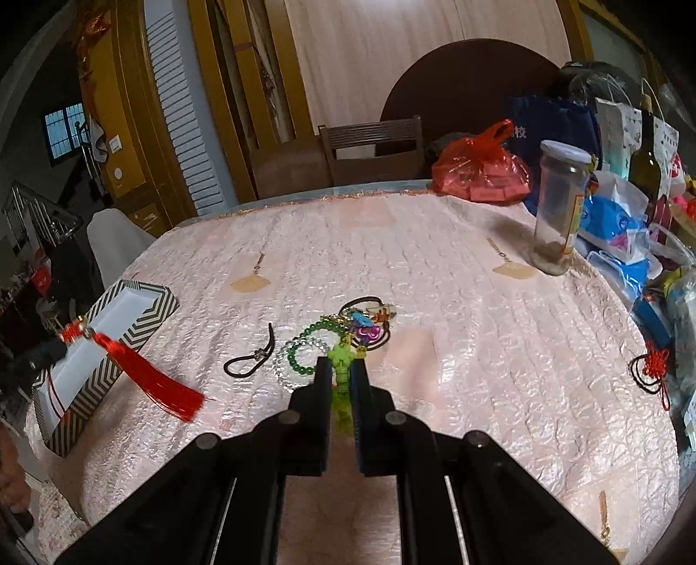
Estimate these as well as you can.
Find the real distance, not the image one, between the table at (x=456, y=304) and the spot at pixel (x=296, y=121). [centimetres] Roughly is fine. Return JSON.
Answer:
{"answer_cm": 104}
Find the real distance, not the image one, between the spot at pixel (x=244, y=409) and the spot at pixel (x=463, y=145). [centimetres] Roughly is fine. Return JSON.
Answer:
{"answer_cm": 60}
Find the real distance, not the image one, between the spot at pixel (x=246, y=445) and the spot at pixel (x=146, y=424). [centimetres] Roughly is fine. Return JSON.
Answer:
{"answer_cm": 26}
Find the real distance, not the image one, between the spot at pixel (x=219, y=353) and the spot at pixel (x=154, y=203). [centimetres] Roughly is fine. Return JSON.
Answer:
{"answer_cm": 128}
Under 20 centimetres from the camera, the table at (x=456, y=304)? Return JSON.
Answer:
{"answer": false}
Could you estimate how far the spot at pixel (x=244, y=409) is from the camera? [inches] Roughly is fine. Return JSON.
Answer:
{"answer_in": 9}
